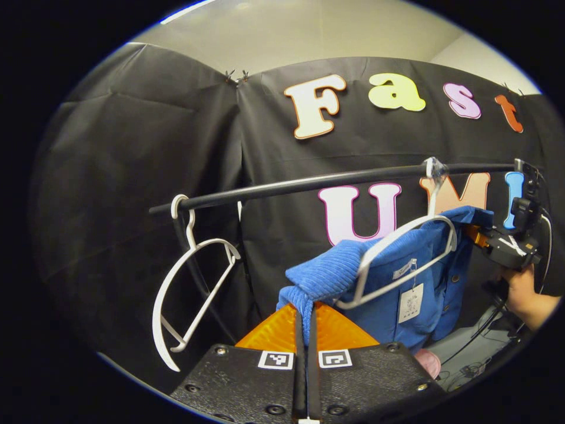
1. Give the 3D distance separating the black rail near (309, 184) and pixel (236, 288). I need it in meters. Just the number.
0.723
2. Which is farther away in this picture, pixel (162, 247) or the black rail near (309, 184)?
pixel (162, 247)
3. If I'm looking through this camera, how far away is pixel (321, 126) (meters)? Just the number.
0.712
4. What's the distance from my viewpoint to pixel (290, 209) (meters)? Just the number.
0.783
